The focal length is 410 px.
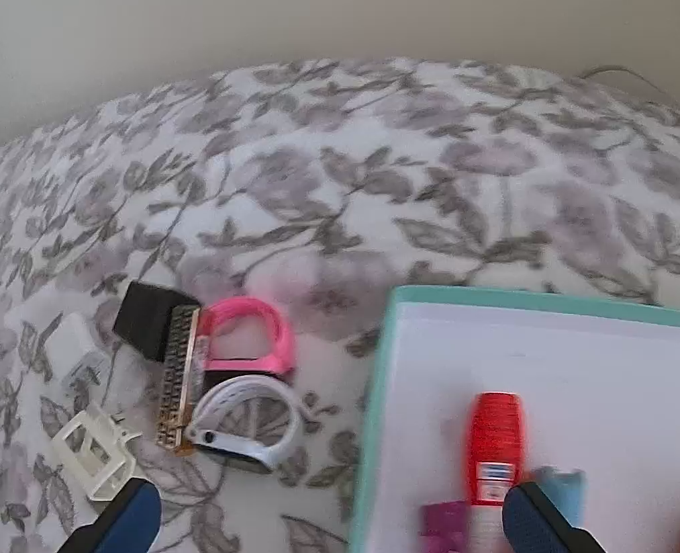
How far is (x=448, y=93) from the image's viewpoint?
333mm

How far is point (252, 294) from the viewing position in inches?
9.76

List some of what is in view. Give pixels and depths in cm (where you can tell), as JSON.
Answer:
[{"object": "pink band", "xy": [248, 338]}, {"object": "red tube", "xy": [493, 459], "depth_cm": 15.6}, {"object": "white band", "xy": [248, 425]}, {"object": "teal tray", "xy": [427, 424], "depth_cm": 18.8}]

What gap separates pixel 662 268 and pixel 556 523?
0.224 metres

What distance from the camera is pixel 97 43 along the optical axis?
0.435 meters

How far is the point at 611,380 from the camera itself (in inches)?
7.10

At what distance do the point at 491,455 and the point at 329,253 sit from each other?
0.470 feet

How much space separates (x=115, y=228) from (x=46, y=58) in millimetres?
416

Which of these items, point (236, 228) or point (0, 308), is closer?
point (236, 228)

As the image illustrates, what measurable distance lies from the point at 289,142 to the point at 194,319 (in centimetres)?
18.1

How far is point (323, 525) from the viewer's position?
173 millimetres

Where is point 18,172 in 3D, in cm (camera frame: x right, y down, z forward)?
(-47.5, -18.8, 47.4)

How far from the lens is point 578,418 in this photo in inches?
6.85

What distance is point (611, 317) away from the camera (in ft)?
0.605

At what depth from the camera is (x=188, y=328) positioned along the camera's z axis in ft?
0.679

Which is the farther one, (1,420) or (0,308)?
(0,308)

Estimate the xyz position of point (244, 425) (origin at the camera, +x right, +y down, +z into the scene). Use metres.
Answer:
(-0.052, 0.079, 0.208)

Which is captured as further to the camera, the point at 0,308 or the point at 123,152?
the point at 123,152
